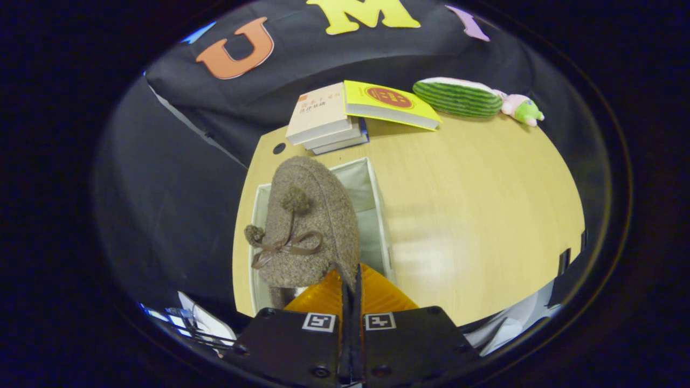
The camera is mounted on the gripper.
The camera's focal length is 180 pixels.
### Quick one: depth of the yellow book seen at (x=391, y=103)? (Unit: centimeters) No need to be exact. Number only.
37

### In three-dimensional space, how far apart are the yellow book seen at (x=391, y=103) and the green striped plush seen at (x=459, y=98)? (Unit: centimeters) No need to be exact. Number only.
21

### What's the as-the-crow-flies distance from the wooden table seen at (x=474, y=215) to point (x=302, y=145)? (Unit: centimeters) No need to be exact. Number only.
54

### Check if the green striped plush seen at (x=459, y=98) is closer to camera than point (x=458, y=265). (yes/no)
no

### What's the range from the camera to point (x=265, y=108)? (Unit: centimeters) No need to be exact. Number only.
59

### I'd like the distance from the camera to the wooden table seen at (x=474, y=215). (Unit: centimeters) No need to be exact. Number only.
31

